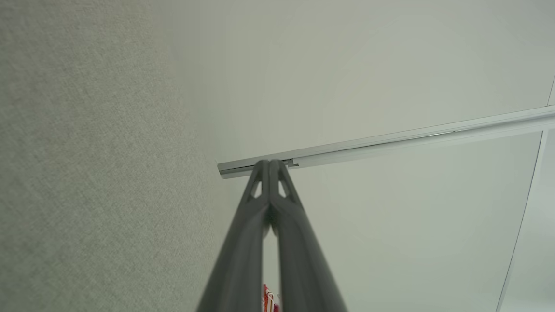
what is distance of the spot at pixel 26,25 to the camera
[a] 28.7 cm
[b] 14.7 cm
b
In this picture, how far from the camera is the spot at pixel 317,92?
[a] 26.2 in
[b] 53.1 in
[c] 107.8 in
a
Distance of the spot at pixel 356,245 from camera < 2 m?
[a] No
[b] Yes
b
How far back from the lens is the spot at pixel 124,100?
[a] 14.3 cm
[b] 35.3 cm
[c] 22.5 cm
c
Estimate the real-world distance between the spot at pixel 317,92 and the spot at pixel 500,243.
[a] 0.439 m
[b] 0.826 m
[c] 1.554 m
b
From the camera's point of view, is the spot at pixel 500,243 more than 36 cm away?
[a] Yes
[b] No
a
